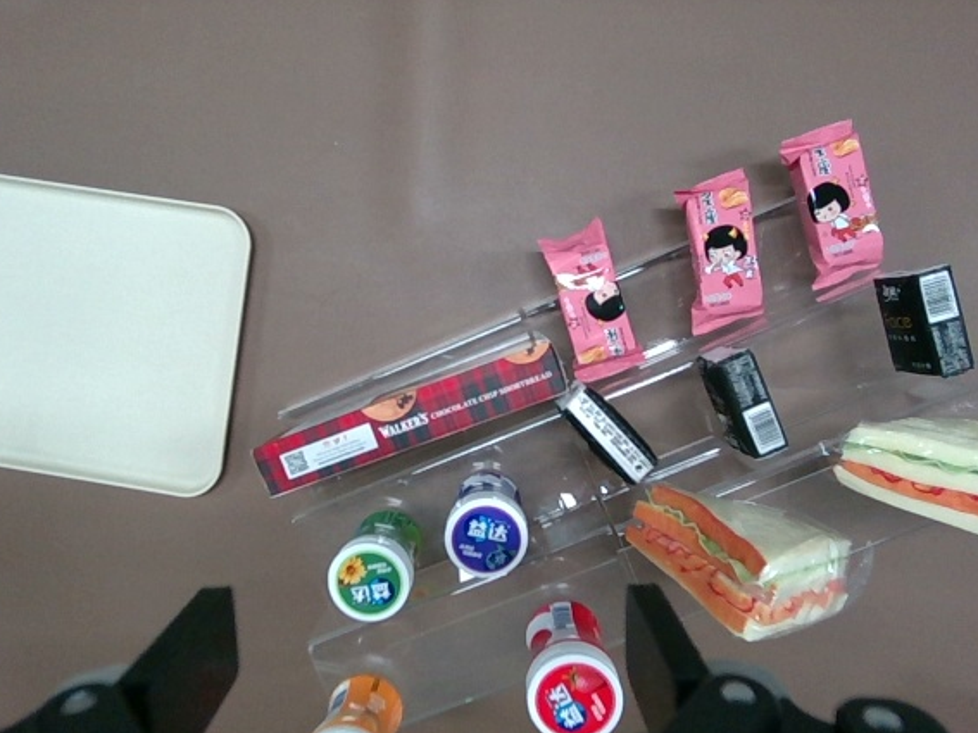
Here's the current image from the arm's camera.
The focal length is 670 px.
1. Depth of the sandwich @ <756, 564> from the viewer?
It's roughly 34.3 centimetres from the lens.
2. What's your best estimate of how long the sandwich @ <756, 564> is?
Roughly 14.3 centimetres at its longest.
